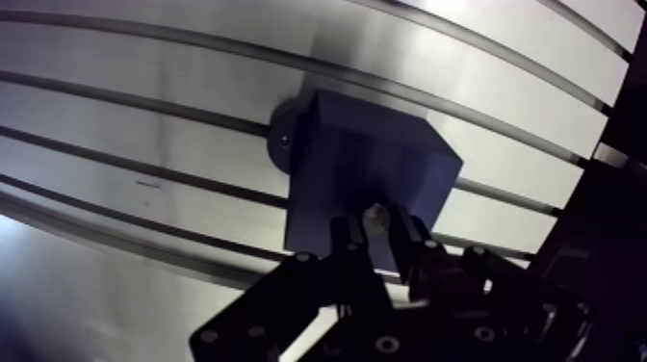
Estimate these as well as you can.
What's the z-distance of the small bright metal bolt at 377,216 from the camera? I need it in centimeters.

~17.7 cm

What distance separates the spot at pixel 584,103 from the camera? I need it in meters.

~0.224 m

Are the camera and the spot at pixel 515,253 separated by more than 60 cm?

nope

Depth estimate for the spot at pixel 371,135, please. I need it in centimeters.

~16.7 cm

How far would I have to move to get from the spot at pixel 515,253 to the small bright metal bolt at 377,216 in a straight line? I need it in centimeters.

~19.8 cm

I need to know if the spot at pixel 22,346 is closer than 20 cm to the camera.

nope

